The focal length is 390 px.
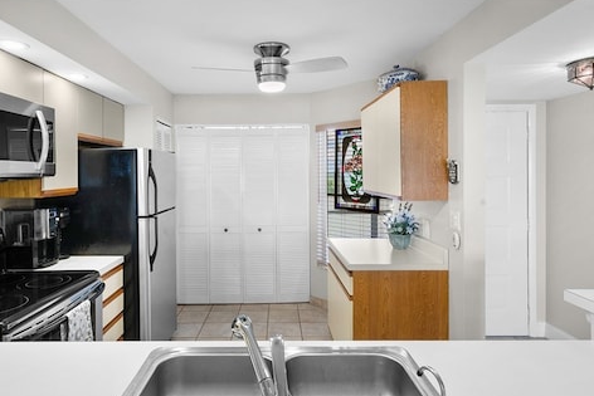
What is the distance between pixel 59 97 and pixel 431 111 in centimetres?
247

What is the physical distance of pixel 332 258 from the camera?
3404mm

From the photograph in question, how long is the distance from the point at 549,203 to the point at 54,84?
4.02 meters

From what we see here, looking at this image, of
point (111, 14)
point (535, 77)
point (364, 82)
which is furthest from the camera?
point (364, 82)

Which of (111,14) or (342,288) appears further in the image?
(342,288)

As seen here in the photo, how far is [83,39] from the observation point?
2244 millimetres

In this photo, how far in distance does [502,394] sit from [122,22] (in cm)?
256

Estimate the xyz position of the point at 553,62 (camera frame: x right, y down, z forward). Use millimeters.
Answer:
(1509, -811, 2350)

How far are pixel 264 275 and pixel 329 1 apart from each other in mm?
3156

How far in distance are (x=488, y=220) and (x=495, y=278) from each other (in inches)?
20.6

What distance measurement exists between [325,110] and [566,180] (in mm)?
2264

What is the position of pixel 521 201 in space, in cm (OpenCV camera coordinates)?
(198, 2, 359)

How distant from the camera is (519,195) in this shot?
3585 mm

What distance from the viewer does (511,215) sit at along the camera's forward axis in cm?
360

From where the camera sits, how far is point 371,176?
325cm

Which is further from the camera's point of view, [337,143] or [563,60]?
[337,143]

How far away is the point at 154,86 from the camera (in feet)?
11.9

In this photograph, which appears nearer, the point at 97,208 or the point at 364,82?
the point at 97,208

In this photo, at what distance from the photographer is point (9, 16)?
160 centimetres

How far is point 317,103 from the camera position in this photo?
4.31m

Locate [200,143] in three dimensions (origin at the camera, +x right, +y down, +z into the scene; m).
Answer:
(-1.11, -0.62, 4.34)

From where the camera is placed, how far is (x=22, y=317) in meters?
1.66

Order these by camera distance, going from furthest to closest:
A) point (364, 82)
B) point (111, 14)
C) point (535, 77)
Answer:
point (364, 82) → point (535, 77) → point (111, 14)
